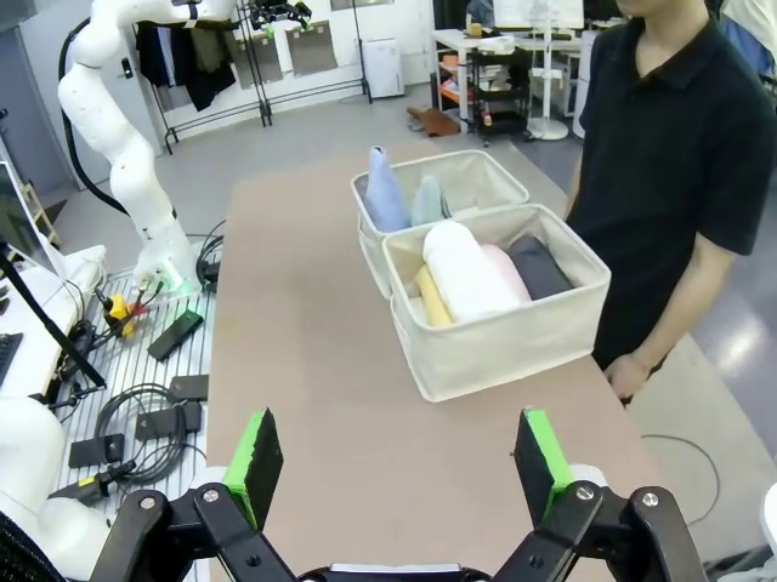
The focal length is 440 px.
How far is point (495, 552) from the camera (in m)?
0.450
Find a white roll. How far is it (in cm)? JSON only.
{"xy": [476, 294], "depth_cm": 56.3}
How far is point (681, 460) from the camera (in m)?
1.293
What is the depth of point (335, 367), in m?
0.678
